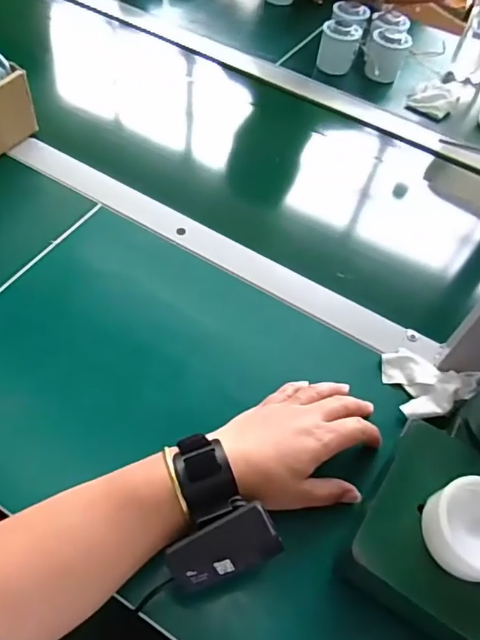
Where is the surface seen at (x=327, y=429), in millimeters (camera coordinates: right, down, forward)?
(65, 83, 375)

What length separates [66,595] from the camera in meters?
0.293

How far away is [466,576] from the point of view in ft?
1.050

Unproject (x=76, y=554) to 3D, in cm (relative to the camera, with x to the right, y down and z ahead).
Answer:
(-10.2, 14.7, 30.1)

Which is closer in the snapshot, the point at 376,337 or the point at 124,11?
the point at 376,337

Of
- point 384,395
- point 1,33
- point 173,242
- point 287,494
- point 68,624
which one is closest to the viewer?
point 68,624

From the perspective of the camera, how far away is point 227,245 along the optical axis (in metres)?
0.538

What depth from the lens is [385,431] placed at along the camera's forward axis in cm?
44.2

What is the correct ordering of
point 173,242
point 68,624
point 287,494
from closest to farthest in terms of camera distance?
point 68,624
point 287,494
point 173,242

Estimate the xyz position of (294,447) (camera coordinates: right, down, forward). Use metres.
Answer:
(0.039, 0.092, 0.354)

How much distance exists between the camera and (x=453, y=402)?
1.434 ft

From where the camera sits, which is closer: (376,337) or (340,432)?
(340,432)

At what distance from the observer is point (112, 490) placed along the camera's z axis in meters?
0.325

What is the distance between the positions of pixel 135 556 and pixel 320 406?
176 mm

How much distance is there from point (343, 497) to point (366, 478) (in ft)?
0.117

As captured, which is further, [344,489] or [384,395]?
[384,395]

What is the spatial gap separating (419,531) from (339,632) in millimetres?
113

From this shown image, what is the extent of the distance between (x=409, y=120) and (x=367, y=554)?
61.4cm

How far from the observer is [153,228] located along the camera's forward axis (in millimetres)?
542

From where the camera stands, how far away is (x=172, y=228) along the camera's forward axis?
0.545 meters

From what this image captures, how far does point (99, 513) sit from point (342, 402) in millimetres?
204

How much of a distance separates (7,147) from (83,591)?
0.495 m

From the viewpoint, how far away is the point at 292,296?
1.689 feet
